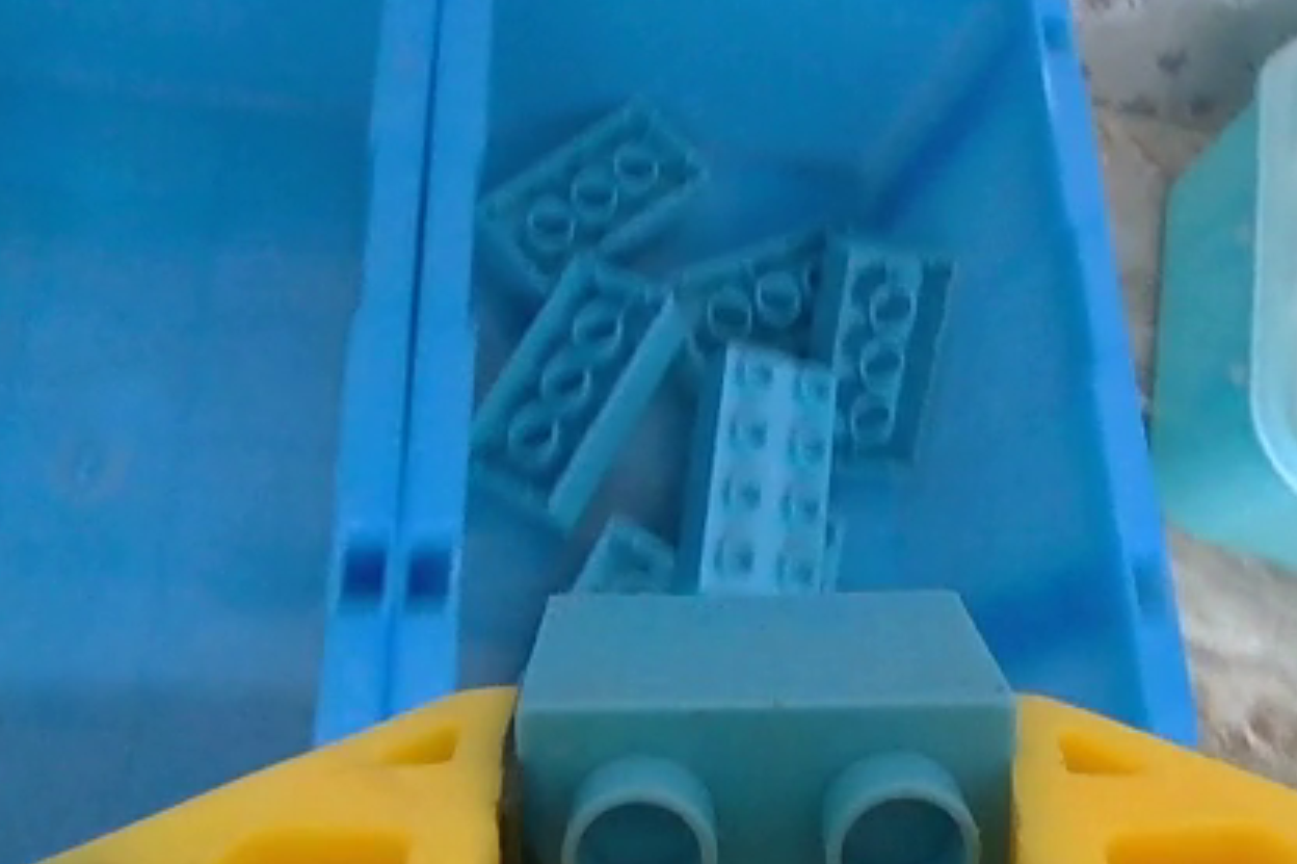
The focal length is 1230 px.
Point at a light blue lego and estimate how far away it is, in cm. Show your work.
Pixel: (568, 400)
Edges: (509, 497), (641, 278)
Apparent size = sqrt((641 - 509)^2 + (497 - 278)^2) = 256 px
True size ≈ 6.6 cm
Depth = focal length * true size / apparent size = 1230 * 6.6 / 256 = 31.7 cm
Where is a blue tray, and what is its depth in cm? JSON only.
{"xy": [82, 26], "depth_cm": 31.8}
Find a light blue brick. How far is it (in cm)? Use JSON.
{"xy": [603, 191], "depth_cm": 35.0}
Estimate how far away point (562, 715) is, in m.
0.073
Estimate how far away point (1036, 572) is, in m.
0.280
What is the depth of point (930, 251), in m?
0.345
